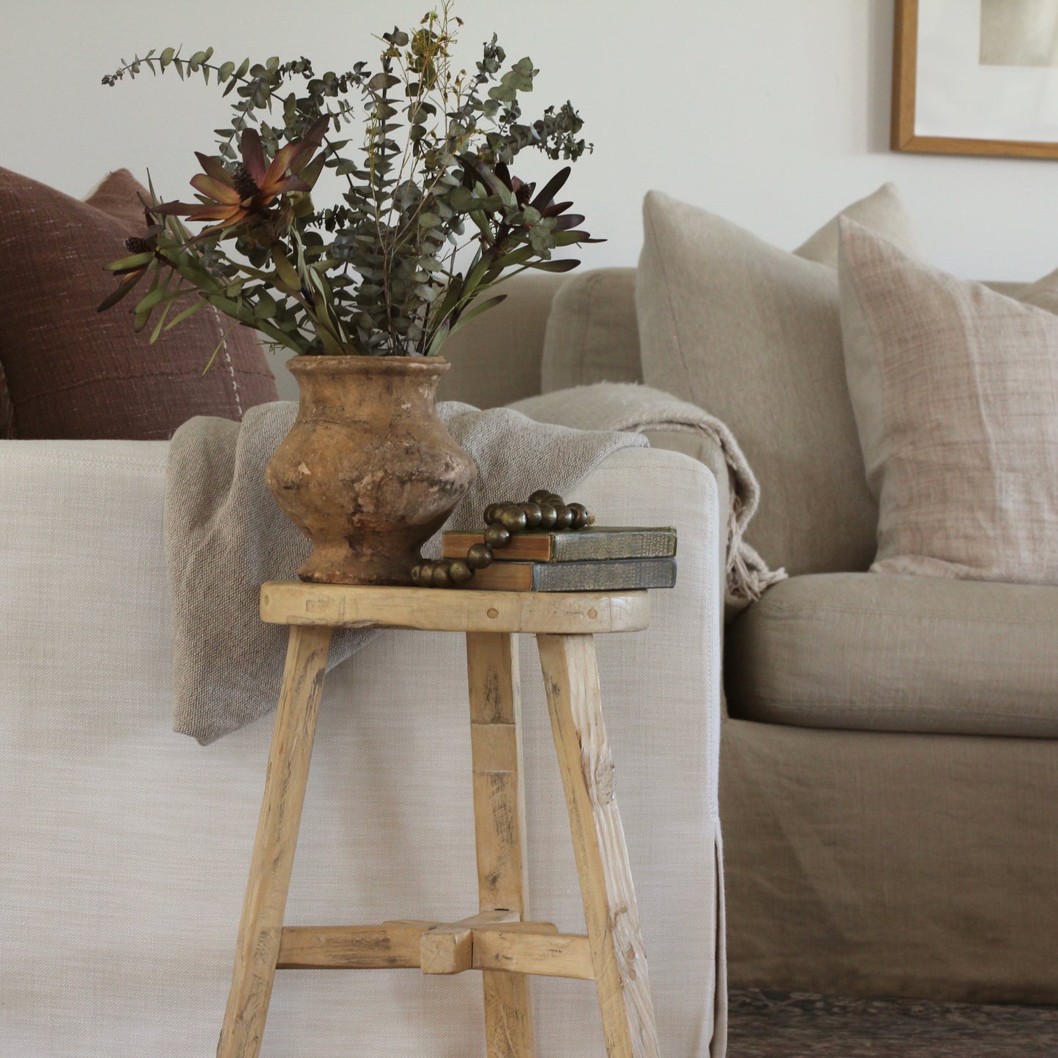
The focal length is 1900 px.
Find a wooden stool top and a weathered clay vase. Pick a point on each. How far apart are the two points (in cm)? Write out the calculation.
Wooden stool top: pixel (452, 610), depth ≈ 159.1 cm
Weathered clay vase: pixel (367, 466), depth ≈ 164.1 cm
Offset in the image plane ≈ 14.2 cm
Depth offset = 164.1 − 159.1 = 5.0 cm
Total distance = √(offset in the image plane² + depth offset²) = √(14.2² + 5.0²) = 15.1 cm
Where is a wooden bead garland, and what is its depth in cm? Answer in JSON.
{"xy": [503, 534], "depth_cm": 161.1}
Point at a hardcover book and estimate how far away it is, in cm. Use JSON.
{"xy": [572, 545], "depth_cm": 160.5}
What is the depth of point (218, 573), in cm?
177.2
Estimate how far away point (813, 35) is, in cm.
331.0
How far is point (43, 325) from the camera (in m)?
2.203
